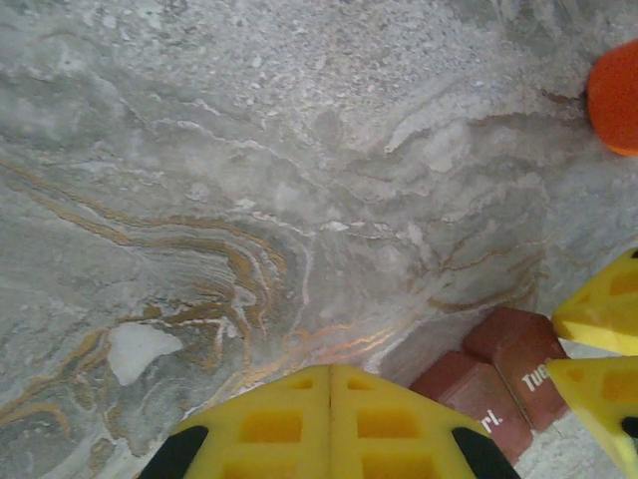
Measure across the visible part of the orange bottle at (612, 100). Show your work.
Real span ≈ 4.4 cm
Opposite edges: (612, 49), (612, 151)
Apparent span = 151 - 49 = 102 px
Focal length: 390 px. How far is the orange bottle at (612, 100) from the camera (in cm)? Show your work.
Depth = focal length · real span / apparent span = 390 · 4.4 / 102 = 16.8 cm
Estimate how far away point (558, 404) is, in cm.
14.5
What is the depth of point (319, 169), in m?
0.14
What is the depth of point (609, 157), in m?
0.18
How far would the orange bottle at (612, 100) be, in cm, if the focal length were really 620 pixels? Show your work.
Depth = focal length · real span / apparent span = 620 · 4.4 / 102 = 26.7 cm
